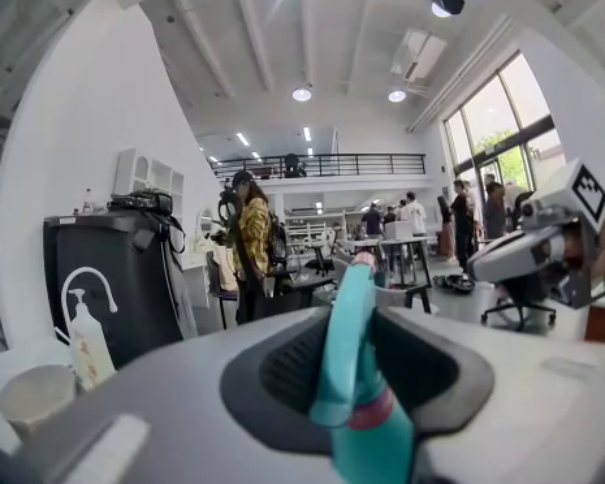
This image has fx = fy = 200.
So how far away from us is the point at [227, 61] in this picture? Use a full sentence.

From the lens, the point at [227, 61] is about 4.64 meters away.

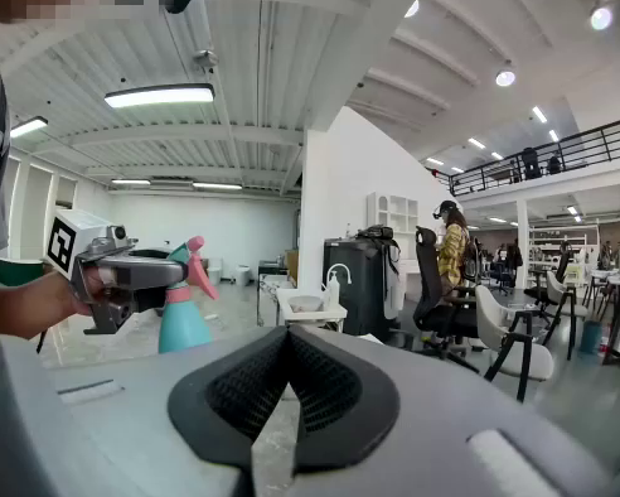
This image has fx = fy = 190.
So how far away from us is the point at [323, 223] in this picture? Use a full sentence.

From the lens, the point at [323, 223] is about 2.23 meters away.

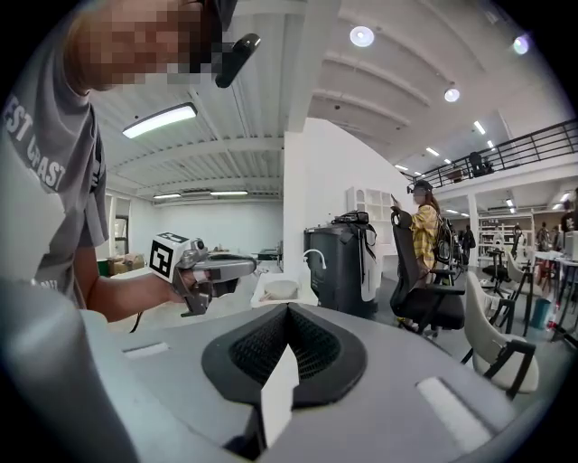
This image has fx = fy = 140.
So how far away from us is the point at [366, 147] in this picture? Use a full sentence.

From the lens, the point at [366, 147] is about 2.78 meters away.

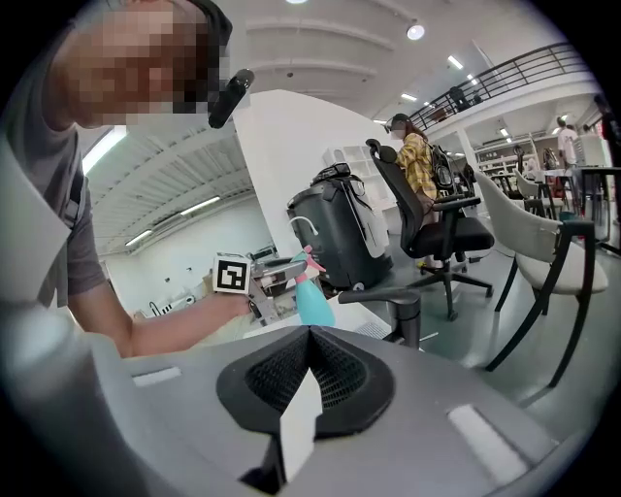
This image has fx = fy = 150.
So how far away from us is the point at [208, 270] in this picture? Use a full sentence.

From the lens, the point at [208, 270] is about 4.37 meters away.

